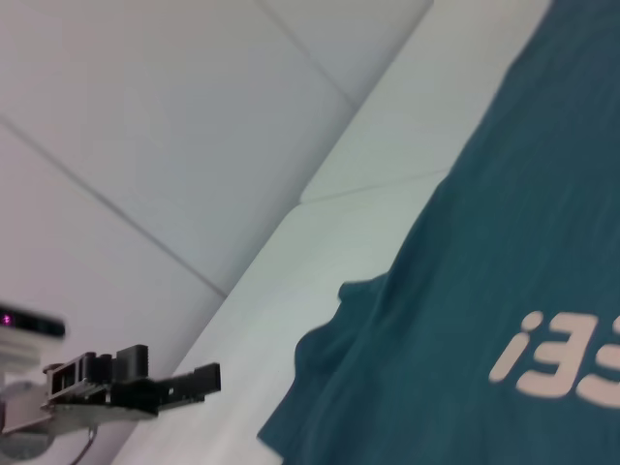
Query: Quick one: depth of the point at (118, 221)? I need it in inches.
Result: 31.2in
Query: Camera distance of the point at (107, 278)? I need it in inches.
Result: 31.0in
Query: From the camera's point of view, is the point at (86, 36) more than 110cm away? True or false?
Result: False
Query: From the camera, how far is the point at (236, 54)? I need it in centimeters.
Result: 86.4cm
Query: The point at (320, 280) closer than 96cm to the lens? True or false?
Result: True
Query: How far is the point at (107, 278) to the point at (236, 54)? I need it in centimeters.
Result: 36.9cm
